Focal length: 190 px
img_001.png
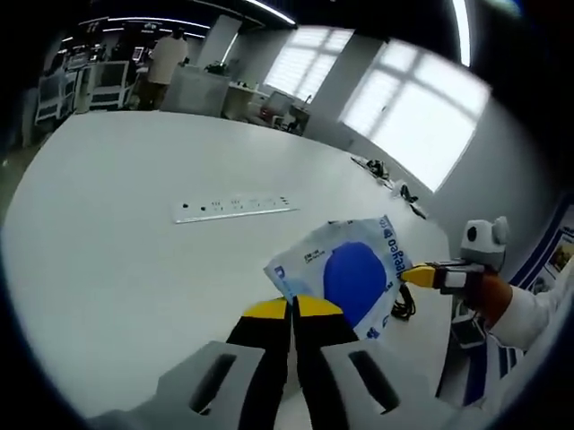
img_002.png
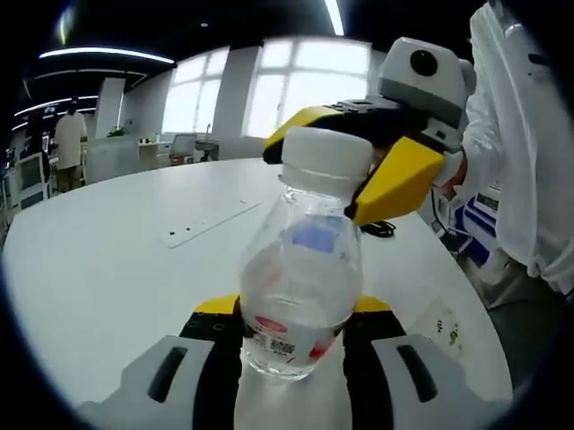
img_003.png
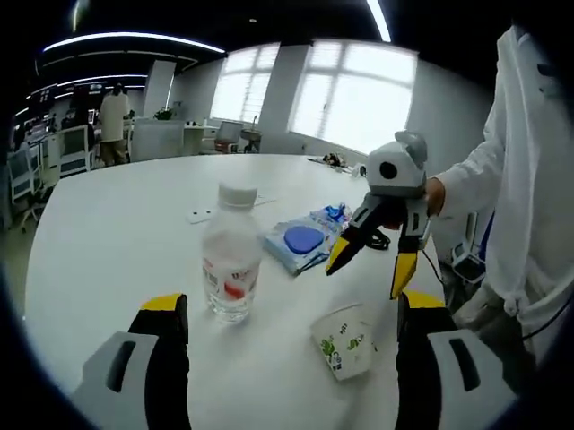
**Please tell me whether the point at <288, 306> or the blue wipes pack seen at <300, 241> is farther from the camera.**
The blue wipes pack seen at <300, 241>

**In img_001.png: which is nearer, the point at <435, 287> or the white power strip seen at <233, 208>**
The point at <435, 287>

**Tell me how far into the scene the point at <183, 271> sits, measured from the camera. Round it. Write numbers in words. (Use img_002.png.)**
Twenty-one centimetres

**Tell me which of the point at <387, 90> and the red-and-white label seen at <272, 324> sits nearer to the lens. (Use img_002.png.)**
The red-and-white label seen at <272, 324>

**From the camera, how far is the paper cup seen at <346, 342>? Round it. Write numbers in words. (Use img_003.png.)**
Sixteen centimetres

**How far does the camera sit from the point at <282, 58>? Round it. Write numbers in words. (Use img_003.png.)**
Two hundred fifty-four centimetres

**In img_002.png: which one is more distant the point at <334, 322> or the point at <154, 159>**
The point at <154, 159>

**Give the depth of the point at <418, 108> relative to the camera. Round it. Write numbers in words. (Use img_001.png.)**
One hundred seventy-two centimetres

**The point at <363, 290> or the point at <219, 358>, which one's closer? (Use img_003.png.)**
The point at <219, 358>

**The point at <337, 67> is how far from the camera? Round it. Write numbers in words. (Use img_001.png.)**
Two hundred thirty-six centimetres

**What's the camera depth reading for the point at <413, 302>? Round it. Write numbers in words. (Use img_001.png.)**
Thirty-four centimetres

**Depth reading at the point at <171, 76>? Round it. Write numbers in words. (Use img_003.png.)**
Three hundred sixty centimetres

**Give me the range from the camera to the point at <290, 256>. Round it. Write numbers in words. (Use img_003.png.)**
Thirty-four centimetres

